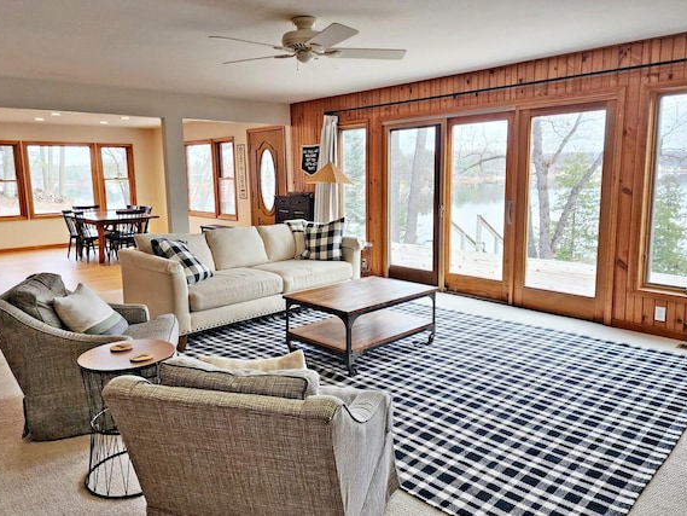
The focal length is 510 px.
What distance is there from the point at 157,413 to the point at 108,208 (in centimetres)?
1035

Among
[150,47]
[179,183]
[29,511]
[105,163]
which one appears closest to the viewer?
[29,511]

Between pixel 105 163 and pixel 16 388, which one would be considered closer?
pixel 16 388

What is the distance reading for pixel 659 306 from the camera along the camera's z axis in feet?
14.0

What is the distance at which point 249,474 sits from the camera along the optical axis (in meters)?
1.43

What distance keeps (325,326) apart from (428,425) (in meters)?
1.43

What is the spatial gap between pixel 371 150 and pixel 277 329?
9.53 feet

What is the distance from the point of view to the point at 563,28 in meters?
3.73

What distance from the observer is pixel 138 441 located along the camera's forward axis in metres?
1.50

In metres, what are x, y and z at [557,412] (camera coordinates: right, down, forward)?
(1.22, 0.88, 2.92)

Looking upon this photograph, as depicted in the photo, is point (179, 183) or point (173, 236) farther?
point (179, 183)

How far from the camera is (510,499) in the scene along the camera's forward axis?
2.14 m

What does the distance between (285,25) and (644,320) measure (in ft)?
12.4

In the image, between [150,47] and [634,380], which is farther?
[150,47]

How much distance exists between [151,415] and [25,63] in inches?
172

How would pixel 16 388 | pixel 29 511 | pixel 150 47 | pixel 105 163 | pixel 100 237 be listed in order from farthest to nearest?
pixel 105 163
pixel 100 237
pixel 150 47
pixel 16 388
pixel 29 511

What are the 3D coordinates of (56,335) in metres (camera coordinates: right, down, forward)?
(-1.42, 0.38, 2.46)

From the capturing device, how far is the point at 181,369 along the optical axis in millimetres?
1516

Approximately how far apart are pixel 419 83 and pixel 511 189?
168 centimetres

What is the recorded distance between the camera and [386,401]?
1.90 metres

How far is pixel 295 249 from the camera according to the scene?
5595 mm

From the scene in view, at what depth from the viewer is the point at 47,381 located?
251cm

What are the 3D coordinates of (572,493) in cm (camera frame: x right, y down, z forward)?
(98, 101, 219)
